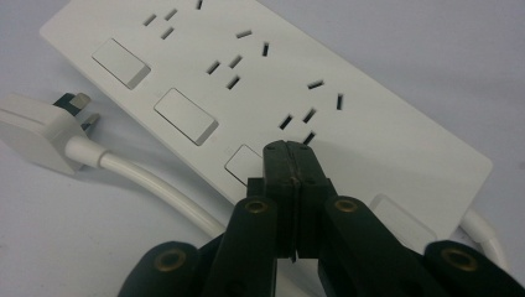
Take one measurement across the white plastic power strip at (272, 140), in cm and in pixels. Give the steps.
Real size ≈ 8.5 cm
Opposite edges: (231, 202), (332, 52)
Apparent size = √((332 − 231)² + (202 − 52)²) = 181 px
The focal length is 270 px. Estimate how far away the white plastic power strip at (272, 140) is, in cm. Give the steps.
Distance from the camera = focal length × real size / apparent size = 270 × 8.5 / 181 = 12.7 cm
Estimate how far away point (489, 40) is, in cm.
15.5
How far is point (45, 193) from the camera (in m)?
0.14
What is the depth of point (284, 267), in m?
0.10
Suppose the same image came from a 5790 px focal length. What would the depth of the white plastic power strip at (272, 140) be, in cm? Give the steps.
Distance from the camera = focal length × real size / apparent size = 5790 × 8.5 / 181 = 271.9 cm
